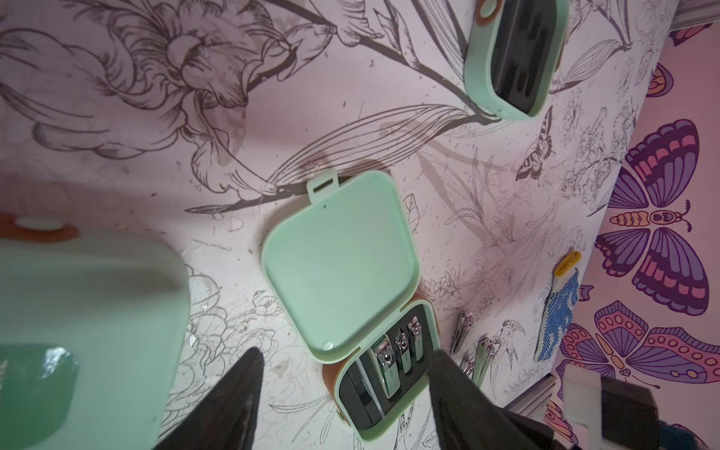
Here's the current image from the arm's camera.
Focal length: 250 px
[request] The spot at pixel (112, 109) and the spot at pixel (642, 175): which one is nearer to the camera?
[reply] the spot at pixel (112, 109)
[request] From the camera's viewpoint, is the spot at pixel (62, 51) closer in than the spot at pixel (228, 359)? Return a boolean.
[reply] true
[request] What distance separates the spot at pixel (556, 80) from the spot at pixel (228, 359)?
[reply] 40.3 centimeters
